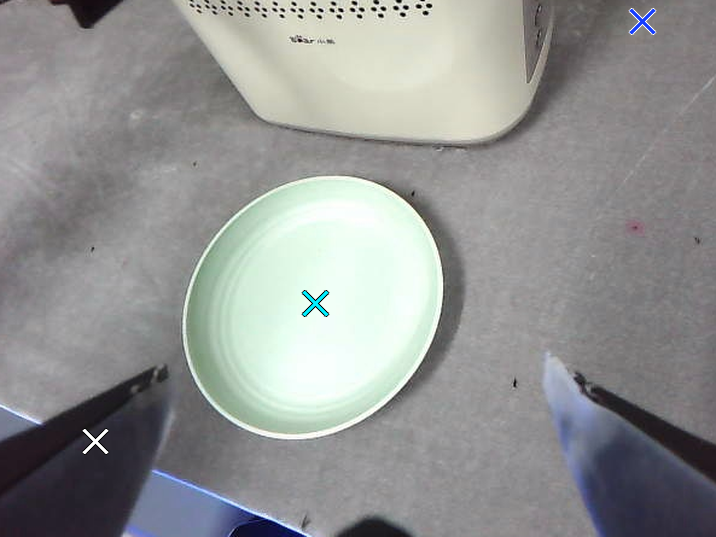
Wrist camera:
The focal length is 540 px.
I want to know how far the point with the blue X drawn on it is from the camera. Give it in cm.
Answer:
42.4 centimeters
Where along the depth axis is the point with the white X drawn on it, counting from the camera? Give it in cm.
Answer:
9.6 centimeters
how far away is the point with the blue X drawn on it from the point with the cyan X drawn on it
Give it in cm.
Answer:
33.5 centimeters
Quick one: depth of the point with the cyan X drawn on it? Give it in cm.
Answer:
41.2 centimeters
